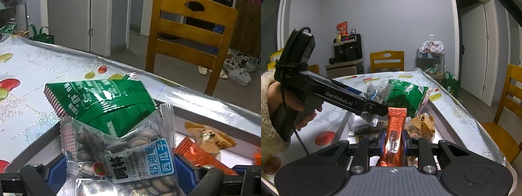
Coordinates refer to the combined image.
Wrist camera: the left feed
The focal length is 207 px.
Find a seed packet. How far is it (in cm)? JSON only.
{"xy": [121, 165], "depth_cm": 13.3}
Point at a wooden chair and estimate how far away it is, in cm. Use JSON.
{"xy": [189, 32], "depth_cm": 92.9}
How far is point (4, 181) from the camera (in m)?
0.085
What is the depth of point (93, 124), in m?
0.186
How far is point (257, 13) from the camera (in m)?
2.471
